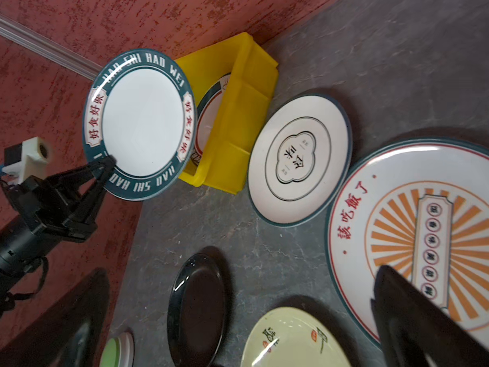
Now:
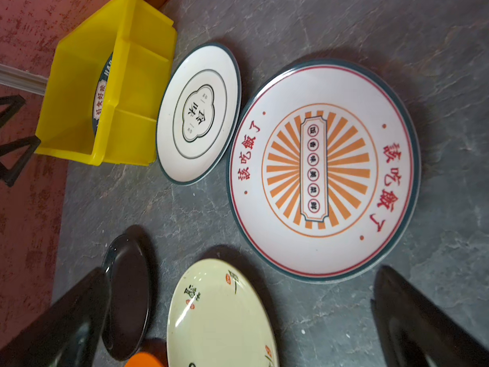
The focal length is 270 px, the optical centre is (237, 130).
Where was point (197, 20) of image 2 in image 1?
[301, 66]
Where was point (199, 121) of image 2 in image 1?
[296, 165]
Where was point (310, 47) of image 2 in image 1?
[435, 120]
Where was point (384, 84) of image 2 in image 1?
out of view
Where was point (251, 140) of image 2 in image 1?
[356, 200]
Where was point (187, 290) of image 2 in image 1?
[265, 332]
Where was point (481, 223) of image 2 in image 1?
out of view
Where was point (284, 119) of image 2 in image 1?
[398, 189]
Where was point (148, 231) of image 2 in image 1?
[226, 257]
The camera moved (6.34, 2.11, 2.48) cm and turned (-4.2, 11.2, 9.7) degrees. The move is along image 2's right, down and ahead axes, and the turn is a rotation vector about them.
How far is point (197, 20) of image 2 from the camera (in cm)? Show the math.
Match in image 1: (301, 66)
Lens distortion: small, but non-square pixels can throw off triangulation
Estimated depth: about 43.3 cm
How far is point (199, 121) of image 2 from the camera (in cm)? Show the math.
Match in image 1: (296, 165)
Lens distortion: small
Corrected for the turn = (296, 165) rotated by (4.2, -11.2, -9.7) degrees = (246, 139)
Parallax in x = 246 - 199 = 47 px
Pixels from centre = 246 - 237 = 9 px
Depth = (focal length * move right - pixels from centre * move ahead) / parallax = (270 * 6.34 - 9 * 2.48) / 47 = (1711.8 - 22.32) / 47 = 1689.48 / 47 = 35.9 cm
